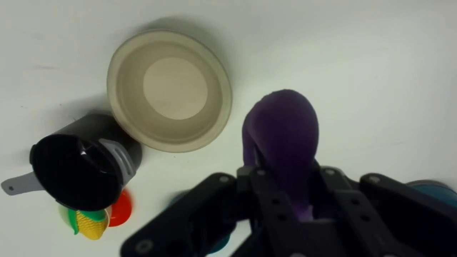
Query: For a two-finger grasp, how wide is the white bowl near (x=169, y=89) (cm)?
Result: 15.2 centimetres
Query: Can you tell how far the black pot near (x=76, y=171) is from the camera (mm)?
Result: 363 millimetres
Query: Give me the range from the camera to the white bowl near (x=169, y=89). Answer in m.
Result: 0.355 metres
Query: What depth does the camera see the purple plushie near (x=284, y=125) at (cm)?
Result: 14.9 centimetres
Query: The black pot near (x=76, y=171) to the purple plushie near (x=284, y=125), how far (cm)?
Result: 33.0 centimetres
